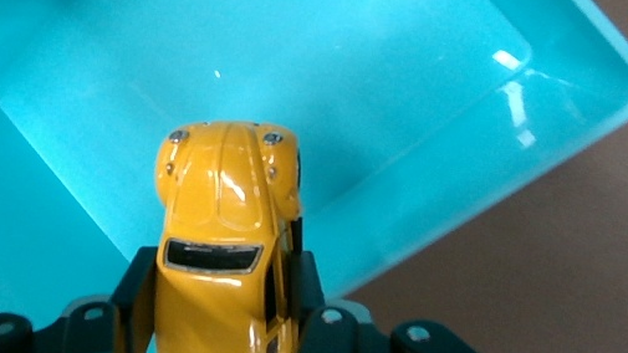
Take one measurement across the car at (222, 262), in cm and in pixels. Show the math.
Real size ≈ 3.9 cm
Edge pixels: (157, 262), (288, 263)
Size in pixels = √((288 − 157)² + (263 − 262)²) = 131 px
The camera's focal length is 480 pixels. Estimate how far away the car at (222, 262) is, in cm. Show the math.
Distance = focal length × real size ÷ size in pixels = 480 × 3.9 ÷ 131 = 14.3 cm
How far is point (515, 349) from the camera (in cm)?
29.6
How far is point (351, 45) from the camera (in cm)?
28.2
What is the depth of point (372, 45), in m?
0.279
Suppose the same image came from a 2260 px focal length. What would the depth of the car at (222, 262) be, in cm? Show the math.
Distance = focal length × real size ÷ size in pixels = 2260 × 3.9 ÷ 131 = 67.3 cm
